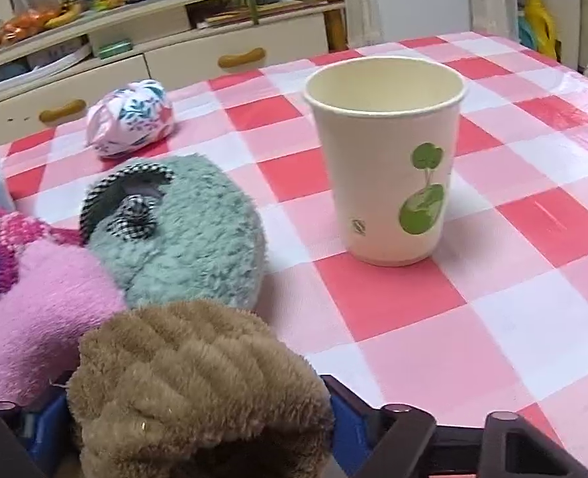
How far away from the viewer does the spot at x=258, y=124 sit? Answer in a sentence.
The spot at x=258, y=124 has a depth from the camera of 0.390 m.
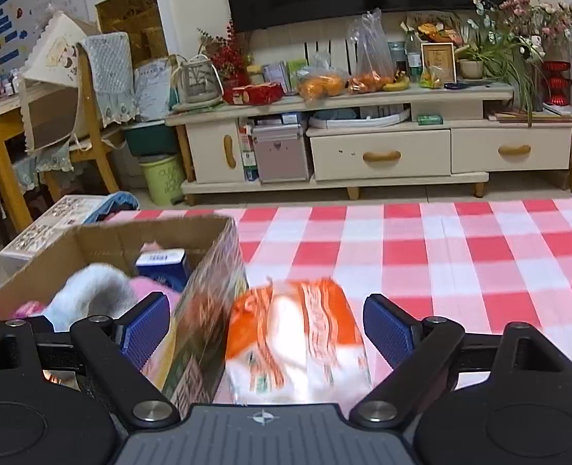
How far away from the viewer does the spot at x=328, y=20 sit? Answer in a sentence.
The spot at x=328, y=20 has a depth from the camera of 1.422 m.
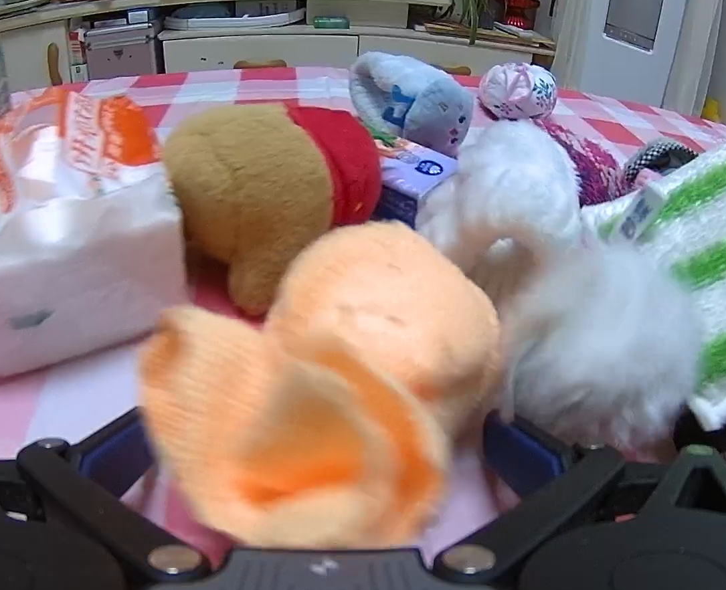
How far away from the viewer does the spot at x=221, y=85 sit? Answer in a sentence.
The spot at x=221, y=85 has a depth from the camera of 0.393 m.
